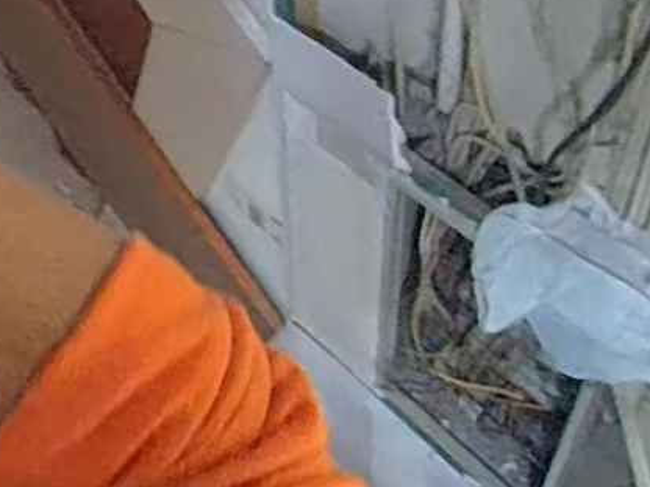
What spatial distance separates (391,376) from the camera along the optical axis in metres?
2.203

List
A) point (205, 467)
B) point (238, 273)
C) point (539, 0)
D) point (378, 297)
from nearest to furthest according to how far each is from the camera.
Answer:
point (205, 467)
point (539, 0)
point (378, 297)
point (238, 273)

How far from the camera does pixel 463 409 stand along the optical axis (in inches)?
82.42

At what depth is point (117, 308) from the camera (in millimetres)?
242

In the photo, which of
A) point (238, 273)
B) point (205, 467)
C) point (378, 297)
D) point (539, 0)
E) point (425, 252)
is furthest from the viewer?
point (238, 273)

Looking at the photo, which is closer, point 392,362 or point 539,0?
point 539,0

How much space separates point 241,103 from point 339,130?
381mm

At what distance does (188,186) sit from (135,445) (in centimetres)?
238.3

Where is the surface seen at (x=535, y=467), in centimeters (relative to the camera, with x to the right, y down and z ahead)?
(47.4, 50.6, 203.4)

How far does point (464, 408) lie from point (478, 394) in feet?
0.224

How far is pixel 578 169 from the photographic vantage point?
4.947 ft

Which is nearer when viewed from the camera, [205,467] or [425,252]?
[205,467]

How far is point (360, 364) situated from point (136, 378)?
6.815 ft

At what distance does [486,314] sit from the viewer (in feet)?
5.413

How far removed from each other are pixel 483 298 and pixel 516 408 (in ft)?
1.475

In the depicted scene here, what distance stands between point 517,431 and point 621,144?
854 millimetres

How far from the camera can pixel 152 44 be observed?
7.445ft

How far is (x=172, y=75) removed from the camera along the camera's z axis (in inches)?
90.03

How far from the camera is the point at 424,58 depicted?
65.89 inches

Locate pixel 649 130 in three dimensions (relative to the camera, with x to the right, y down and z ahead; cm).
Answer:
(49.6, -17.3, 138.7)

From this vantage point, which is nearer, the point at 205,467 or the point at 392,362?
the point at 205,467

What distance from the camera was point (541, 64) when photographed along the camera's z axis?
148.4 cm

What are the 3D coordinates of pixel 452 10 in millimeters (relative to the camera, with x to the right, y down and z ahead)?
(220, -404, 1564)
